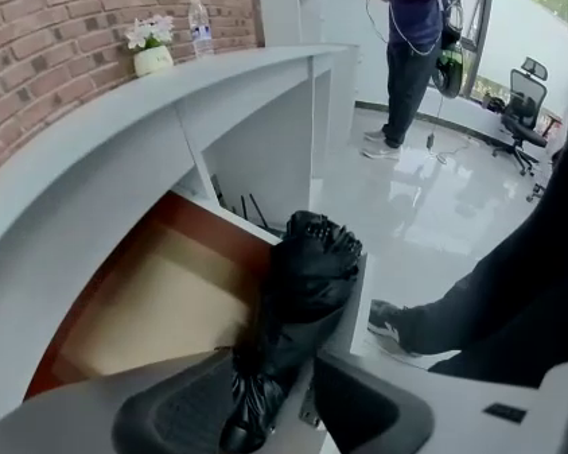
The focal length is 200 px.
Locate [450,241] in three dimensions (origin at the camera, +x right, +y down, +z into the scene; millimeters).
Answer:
(907, 52, 943)

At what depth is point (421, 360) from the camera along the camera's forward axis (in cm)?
56.1

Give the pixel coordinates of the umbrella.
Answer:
[299, 286]

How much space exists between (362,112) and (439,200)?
5.129 feet

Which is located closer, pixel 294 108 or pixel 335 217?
pixel 294 108

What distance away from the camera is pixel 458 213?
3.546 feet

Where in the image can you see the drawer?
[144, 307]

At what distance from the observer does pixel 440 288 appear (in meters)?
0.769

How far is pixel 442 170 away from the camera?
138.1cm

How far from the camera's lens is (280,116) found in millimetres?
632

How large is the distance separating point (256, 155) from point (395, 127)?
46.72 inches

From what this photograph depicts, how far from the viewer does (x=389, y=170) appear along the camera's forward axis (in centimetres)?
134.7

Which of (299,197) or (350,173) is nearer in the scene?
(299,197)

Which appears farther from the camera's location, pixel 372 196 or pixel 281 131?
pixel 372 196

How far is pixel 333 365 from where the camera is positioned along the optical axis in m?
0.068

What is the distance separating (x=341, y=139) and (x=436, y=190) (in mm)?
766

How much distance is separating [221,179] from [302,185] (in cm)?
36.5

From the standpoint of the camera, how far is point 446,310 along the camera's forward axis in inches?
15.17

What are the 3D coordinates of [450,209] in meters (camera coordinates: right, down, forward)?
(1.048, -0.142, 1.103)
